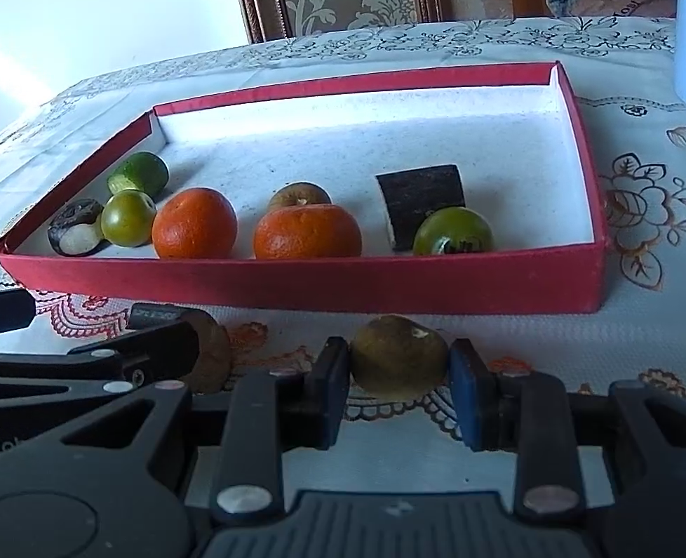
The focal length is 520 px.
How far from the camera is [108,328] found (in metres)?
0.242

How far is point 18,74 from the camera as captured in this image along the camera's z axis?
84.7cm

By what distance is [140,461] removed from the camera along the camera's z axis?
0.216 ft

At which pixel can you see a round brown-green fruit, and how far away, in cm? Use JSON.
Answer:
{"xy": [399, 357], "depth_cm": 13.8}

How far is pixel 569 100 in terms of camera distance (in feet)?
0.844

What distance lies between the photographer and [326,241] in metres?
0.204

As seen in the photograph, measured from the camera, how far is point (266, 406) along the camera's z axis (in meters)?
0.085

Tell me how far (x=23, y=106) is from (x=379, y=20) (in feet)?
2.521

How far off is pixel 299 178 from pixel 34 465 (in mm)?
265

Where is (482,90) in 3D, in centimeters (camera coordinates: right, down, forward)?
(9.0, -12.1, 31.5)

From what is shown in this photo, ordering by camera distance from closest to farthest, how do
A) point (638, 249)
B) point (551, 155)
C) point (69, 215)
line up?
point (638, 249) → point (551, 155) → point (69, 215)

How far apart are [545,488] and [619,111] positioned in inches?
12.49

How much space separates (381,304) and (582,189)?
0.109 metres

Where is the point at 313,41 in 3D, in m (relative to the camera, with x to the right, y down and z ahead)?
(-0.043, -0.299, 0.614)

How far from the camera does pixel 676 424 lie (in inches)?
2.75

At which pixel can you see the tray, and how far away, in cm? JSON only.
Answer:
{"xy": [301, 280], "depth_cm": 20.1}

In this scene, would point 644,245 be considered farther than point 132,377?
Yes

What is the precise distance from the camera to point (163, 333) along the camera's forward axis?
0.546ft

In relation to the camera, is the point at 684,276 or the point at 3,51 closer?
the point at 684,276
